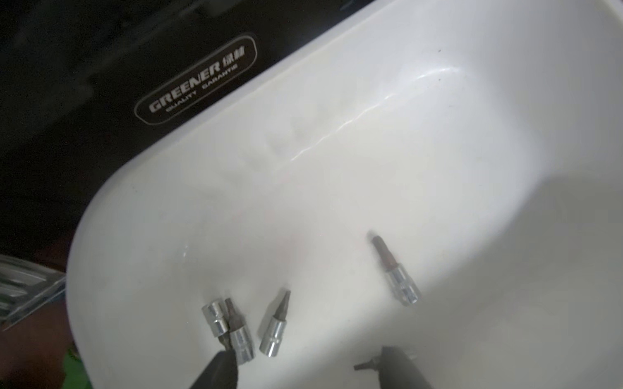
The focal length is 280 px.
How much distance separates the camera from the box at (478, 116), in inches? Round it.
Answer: 7in
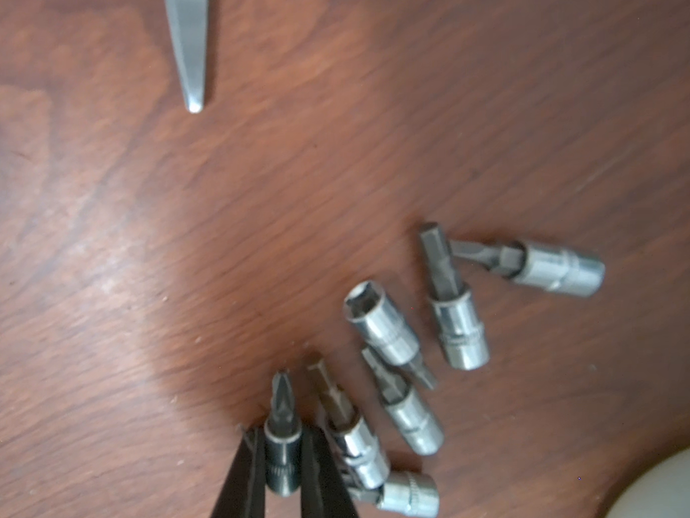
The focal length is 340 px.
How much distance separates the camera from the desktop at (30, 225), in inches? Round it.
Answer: 2in
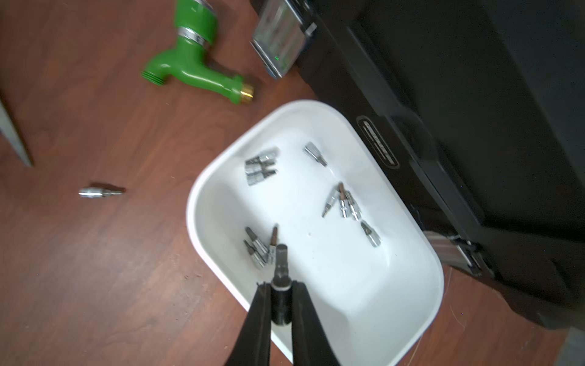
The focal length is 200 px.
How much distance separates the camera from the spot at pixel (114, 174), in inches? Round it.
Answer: 8in
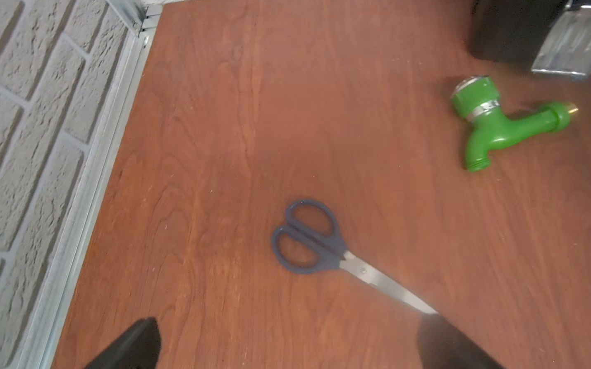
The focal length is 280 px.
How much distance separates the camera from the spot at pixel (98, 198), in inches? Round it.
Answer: 14in
